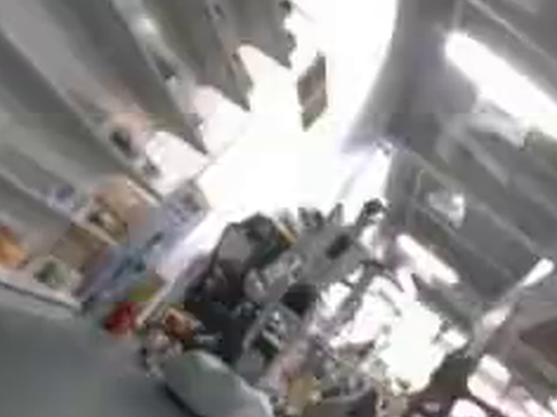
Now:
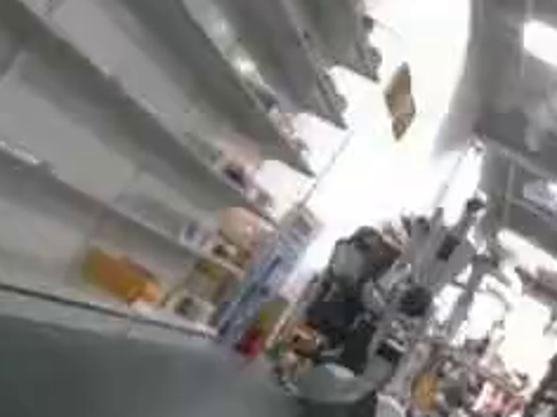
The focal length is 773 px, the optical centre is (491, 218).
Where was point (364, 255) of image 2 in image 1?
[254, 243]
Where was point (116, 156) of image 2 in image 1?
out of view
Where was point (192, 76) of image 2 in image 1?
[86, 32]
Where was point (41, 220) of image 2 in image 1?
out of view
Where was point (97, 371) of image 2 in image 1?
out of view
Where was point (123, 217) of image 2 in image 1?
out of view
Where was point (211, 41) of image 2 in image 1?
out of view
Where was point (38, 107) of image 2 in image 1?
out of view
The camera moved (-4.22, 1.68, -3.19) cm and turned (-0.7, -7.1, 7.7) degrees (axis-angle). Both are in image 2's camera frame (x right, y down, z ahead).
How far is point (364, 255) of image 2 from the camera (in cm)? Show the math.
Same point in image 1: (254, 243)
Lens distortion: small
Without the rotation = (254, 243) rotated by (0.7, 7.1, -7.7) degrees = (360, 257)
Parallax in x = 360 - 364 = -4 px, too small to triangulate
Estimated depth ≈ 566.3 cm
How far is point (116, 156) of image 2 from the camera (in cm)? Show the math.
Same point in image 1: out of view, so can't triangulate
Estimated depth ≈ 266.0 cm
